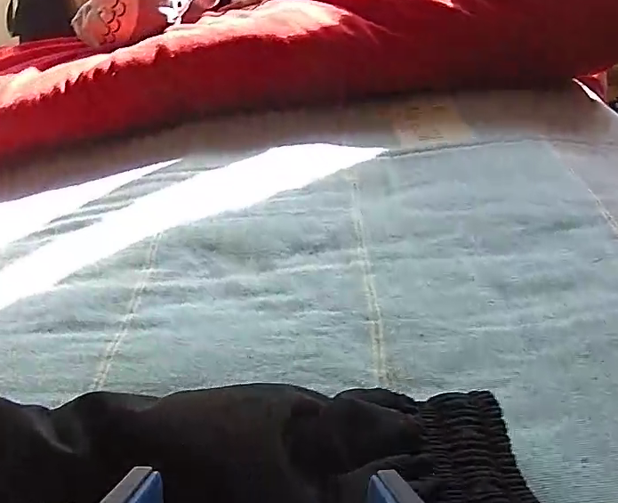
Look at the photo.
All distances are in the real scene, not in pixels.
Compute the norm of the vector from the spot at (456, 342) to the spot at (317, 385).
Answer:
81 millimeters.
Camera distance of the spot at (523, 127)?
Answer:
626 millimeters.
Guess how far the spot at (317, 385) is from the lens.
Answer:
330 millimeters.
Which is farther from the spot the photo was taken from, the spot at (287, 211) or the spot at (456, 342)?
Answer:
The spot at (287, 211).
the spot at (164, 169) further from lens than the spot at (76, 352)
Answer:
Yes.
